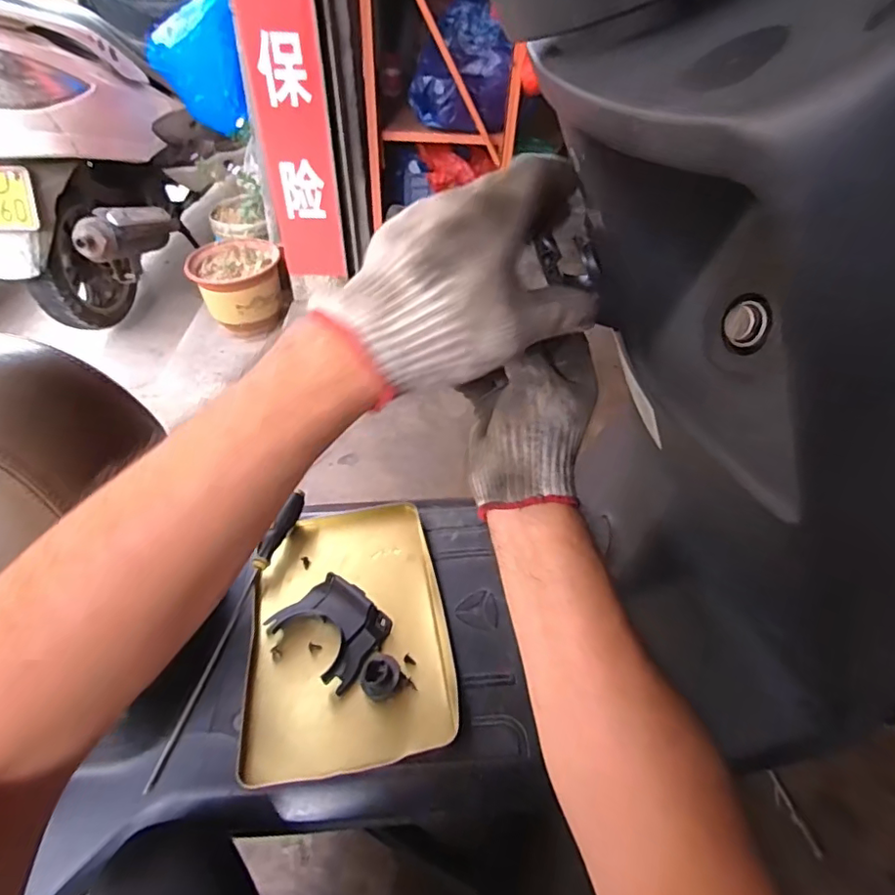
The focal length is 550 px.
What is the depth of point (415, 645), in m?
0.591
